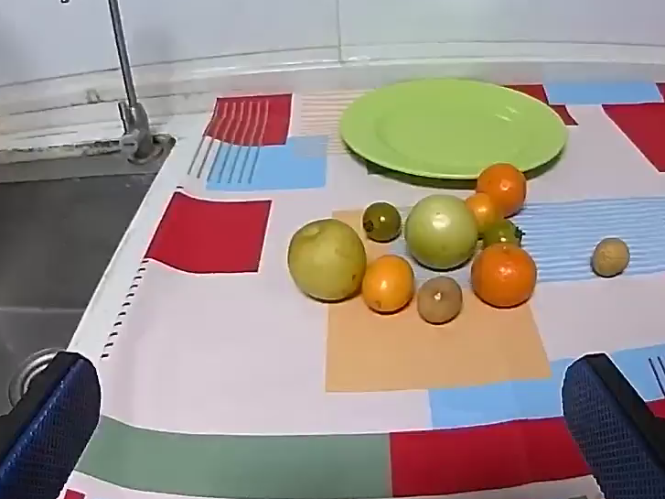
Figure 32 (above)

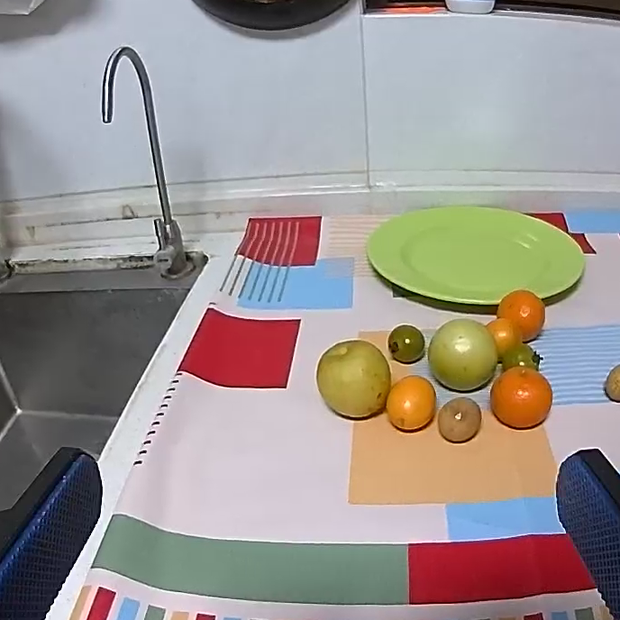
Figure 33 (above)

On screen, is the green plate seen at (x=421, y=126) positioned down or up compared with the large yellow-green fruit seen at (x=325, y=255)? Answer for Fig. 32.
up
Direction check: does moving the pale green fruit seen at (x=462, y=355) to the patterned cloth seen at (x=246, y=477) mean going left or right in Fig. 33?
left
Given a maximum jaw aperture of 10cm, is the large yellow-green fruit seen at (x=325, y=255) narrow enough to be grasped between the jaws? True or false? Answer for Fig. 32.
true
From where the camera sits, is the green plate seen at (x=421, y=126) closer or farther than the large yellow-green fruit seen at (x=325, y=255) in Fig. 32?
farther
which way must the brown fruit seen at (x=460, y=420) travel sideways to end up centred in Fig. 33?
left
